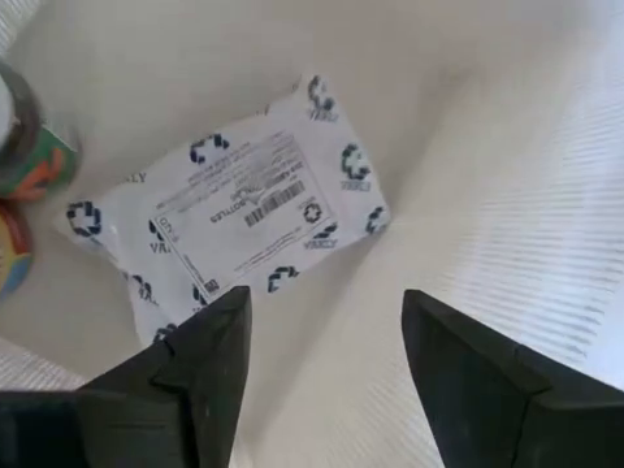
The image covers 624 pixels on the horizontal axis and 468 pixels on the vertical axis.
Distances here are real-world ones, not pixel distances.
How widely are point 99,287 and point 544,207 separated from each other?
25.7 cm

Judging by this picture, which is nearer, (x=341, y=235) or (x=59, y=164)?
(x=59, y=164)

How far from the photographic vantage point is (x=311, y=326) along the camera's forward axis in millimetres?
290

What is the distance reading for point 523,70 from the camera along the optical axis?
0.882 feet

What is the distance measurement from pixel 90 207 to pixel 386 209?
0.18 metres

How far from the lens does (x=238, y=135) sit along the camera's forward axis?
0.25 meters

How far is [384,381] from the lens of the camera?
22.4 cm

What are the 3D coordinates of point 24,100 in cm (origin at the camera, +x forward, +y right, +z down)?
(17.3, -12.2, -5.7)

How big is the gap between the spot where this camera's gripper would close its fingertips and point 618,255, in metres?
0.11

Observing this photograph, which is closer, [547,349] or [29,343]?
[547,349]

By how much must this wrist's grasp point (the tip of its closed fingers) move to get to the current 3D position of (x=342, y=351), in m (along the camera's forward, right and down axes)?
(0.167, 0.014, 0.057)

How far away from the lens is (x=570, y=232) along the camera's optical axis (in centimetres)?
17.4

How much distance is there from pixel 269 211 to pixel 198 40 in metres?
0.13

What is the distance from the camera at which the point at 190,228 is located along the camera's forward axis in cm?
23.5

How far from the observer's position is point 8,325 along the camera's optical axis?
249 mm

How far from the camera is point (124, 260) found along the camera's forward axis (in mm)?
225

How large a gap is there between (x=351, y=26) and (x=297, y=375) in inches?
10.05

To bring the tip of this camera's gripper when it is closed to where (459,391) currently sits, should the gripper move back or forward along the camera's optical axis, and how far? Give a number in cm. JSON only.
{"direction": "back", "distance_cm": 3.2}

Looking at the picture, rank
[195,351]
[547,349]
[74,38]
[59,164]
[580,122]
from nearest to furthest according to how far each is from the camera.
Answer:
[195,351] → [547,349] → [580,122] → [59,164] → [74,38]

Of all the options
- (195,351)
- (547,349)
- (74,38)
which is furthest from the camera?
(74,38)

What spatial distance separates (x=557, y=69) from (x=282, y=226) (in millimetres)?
178

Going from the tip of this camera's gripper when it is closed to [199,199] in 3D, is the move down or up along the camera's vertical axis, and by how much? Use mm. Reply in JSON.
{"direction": "up", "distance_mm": 40}

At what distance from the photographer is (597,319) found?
0.476 feet

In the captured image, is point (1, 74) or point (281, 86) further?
point (281, 86)

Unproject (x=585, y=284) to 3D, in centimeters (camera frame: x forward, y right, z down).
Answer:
(15.6, 9.9, 1.8)

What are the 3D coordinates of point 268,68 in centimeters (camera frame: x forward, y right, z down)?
(29.8, -3.1, -11.7)

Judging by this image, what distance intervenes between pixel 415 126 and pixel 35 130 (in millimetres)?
254
